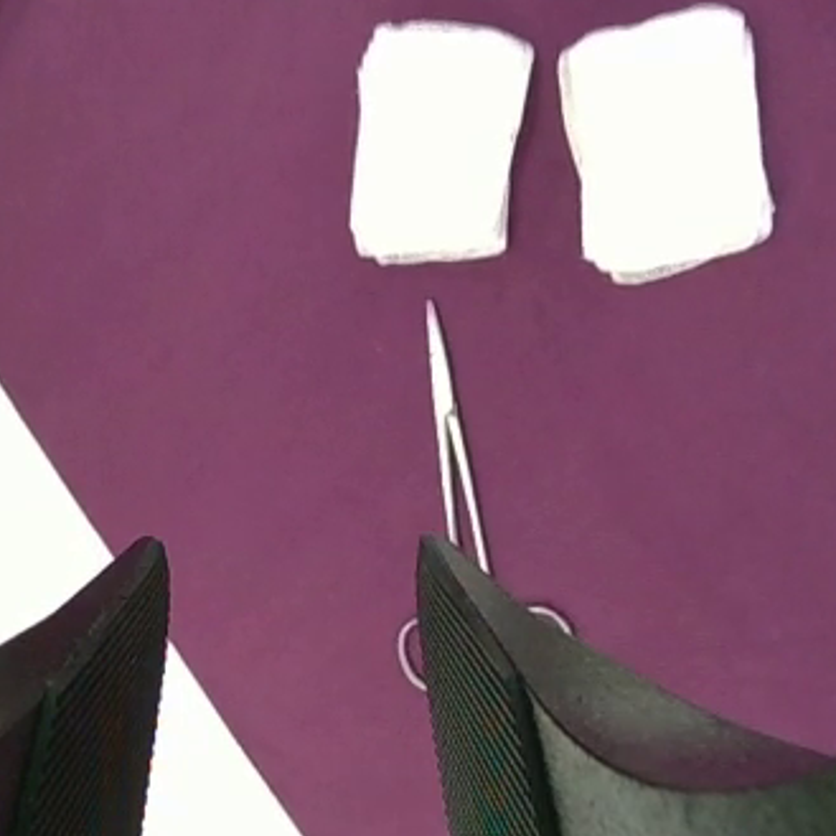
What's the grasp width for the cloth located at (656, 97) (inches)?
2.0 inches
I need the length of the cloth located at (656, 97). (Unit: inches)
2.8 inches
